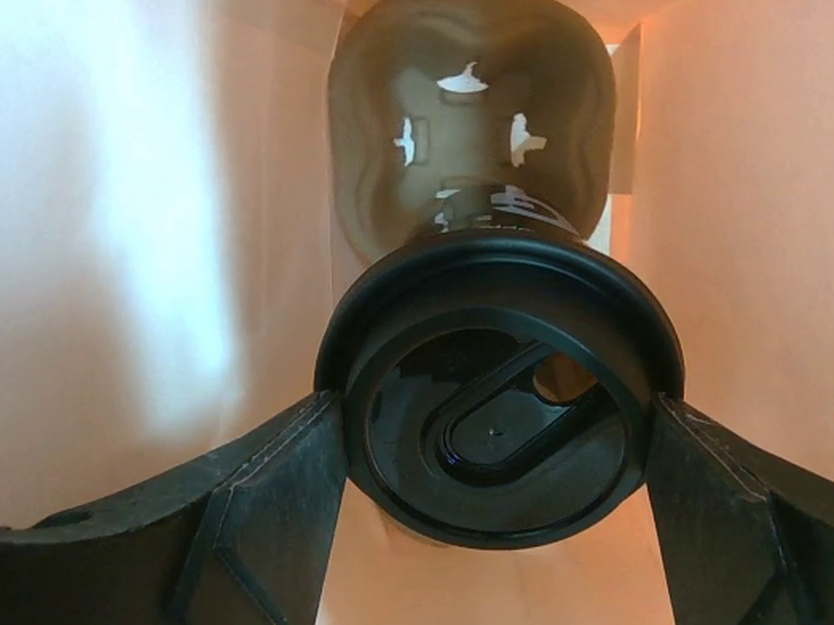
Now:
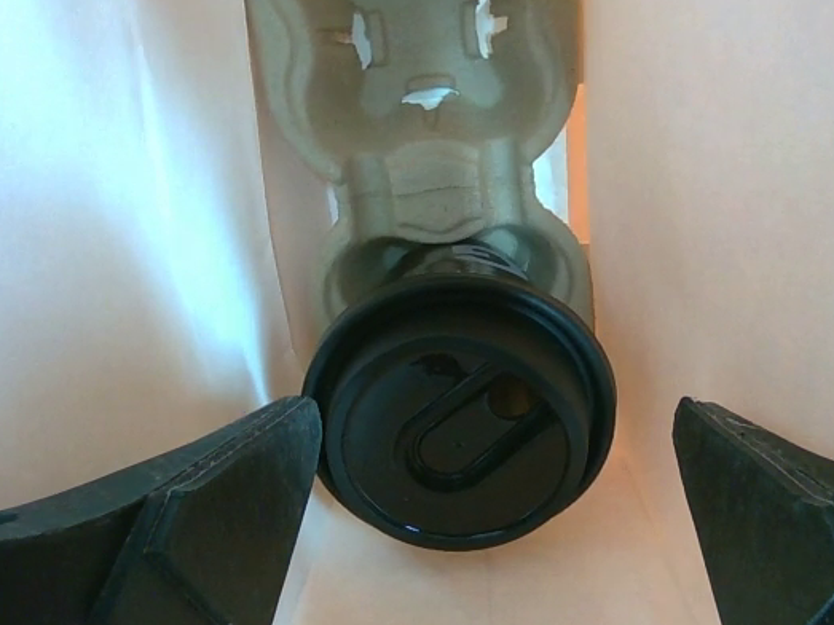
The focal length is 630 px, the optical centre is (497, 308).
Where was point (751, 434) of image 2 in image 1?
on the gripper
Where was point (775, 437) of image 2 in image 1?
on the gripper
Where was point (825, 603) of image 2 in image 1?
on the gripper
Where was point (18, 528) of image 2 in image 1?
on the gripper
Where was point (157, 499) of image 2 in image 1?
on the gripper
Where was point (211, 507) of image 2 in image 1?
on the gripper
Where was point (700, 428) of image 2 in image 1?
on the gripper
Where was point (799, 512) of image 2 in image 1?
on the gripper
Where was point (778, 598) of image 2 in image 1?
on the gripper
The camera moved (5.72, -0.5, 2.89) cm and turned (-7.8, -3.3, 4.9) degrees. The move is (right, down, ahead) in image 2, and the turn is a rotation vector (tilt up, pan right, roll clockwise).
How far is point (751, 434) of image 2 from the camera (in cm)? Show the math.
Same point in image 1: it moves with the camera, so can't triangulate
Depth ~ 11.4 cm
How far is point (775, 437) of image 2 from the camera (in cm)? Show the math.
Same point in image 1: it moves with the camera, so can't triangulate
Depth ~ 11.2 cm
